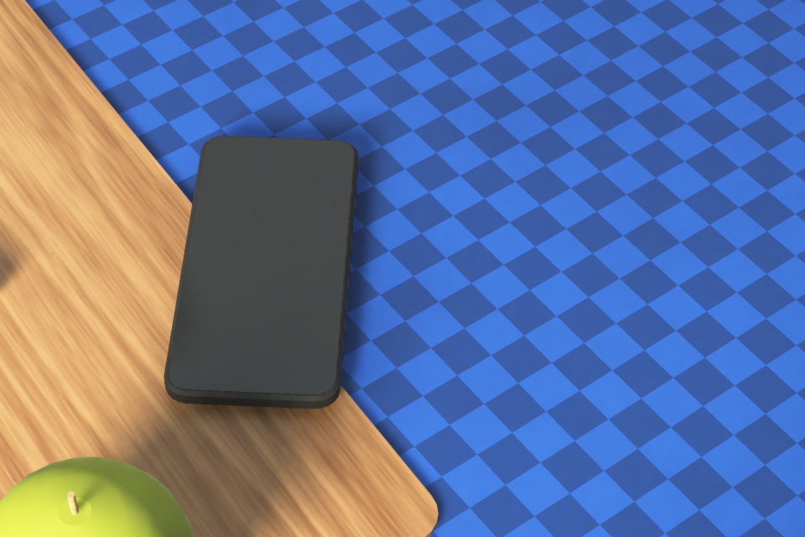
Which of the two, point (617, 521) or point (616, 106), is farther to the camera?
point (616, 106)

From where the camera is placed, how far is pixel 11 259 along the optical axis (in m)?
0.732

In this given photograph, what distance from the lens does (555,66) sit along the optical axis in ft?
2.692

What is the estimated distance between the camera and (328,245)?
0.730 meters

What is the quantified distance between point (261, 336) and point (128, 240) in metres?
0.084

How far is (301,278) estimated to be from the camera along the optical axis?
718mm

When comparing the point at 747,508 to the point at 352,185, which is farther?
the point at 352,185

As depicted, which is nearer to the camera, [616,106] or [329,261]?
[329,261]

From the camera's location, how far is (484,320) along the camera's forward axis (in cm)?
71.8

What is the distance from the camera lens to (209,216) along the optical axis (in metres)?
0.739

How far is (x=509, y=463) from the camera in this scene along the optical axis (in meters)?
0.672

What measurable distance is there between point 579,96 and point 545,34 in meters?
0.045

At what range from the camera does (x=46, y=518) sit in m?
0.568

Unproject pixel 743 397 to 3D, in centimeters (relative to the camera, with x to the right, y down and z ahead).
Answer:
(13.7, 5.2, 69.4)

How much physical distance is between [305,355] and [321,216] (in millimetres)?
75

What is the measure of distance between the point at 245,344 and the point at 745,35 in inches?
12.05

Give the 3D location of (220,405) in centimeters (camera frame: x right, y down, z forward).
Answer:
(-7.2, 5.4, 68.4)
